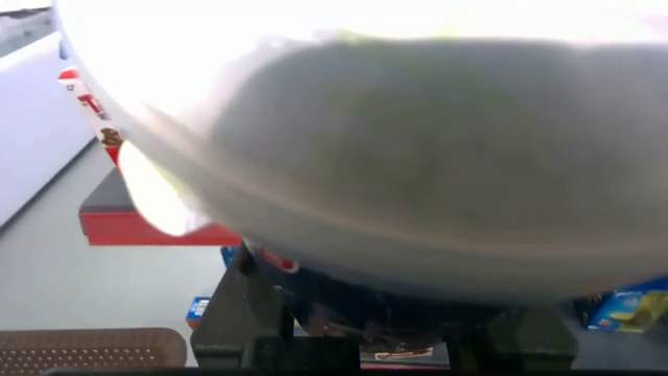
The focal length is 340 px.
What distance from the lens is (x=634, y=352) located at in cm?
62.7

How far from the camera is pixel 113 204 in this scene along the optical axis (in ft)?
1.260

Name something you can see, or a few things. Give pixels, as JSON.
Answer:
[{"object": "dark can", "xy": [365, 301]}]

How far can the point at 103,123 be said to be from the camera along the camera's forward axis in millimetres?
367

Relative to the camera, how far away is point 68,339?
0.319 metres

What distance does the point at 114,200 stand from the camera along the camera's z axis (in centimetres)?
38.9

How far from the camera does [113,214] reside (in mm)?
374

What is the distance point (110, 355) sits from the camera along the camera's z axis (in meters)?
0.324

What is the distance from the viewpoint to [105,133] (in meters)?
0.377
